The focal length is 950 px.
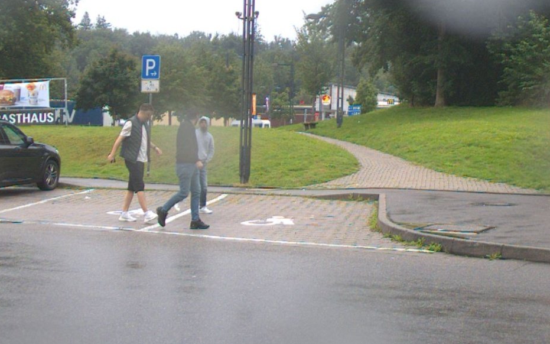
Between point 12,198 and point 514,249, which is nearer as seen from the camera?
point 514,249

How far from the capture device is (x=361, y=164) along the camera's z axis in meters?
25.8

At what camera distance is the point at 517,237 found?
11.9 m

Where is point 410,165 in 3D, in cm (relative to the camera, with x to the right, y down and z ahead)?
(370, -16, 2588)

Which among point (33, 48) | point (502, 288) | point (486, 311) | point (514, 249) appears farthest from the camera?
point (33, 48)

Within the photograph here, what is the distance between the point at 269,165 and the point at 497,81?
82.9ft

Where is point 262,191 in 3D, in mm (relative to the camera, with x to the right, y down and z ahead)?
(-277, 398, 21081)

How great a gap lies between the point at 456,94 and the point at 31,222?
3618cm

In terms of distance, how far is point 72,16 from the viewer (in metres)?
55.0

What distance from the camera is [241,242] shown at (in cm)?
1305

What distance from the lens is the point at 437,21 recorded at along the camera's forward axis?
45789mm

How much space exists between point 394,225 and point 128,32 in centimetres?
1357

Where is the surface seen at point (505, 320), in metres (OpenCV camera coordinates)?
(1.87, 1.15, 7.71)

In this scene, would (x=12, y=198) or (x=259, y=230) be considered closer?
(x=259, y=230)

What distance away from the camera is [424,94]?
164 feet

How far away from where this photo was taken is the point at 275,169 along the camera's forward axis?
2516 cm

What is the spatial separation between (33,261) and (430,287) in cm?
474

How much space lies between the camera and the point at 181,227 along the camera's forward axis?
1522cm

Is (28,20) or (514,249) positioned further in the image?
(28,20)

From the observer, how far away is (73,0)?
54.7 metres

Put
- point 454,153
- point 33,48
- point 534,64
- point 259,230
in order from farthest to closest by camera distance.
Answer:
1. point 33,48
2. point 534,64
3. point 454,153
4. point 259,230

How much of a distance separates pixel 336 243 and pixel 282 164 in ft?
42.5

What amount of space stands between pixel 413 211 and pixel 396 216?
922 mm
